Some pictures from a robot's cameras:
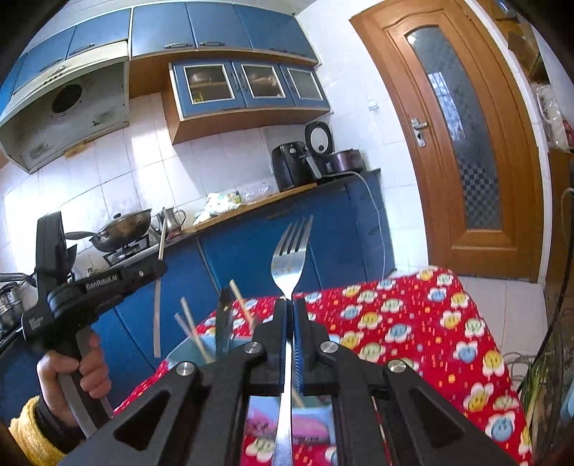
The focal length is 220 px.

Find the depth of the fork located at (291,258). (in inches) 5.5
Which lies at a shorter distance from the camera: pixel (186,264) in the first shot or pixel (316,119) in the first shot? pixel (186,264) in the first shot
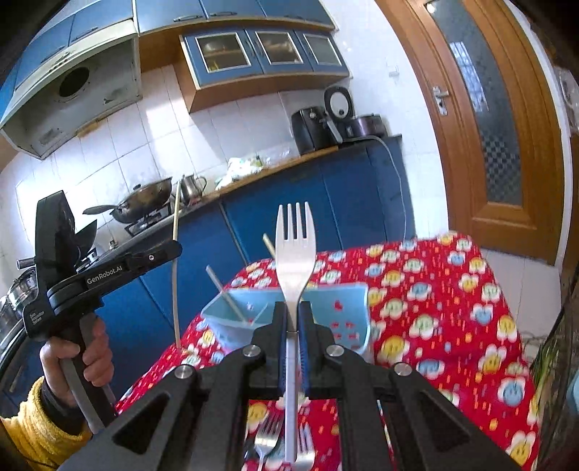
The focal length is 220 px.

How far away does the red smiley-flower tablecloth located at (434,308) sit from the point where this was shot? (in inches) 10.0
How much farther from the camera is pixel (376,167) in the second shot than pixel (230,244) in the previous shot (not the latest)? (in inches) 13.6
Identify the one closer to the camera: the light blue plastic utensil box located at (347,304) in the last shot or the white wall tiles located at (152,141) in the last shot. light blue plastic utensil box
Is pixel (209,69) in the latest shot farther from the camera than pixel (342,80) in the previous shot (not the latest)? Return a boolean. false
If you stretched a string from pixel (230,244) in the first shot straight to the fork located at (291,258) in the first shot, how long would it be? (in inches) 27.4
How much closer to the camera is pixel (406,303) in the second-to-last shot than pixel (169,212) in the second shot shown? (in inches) 21.7
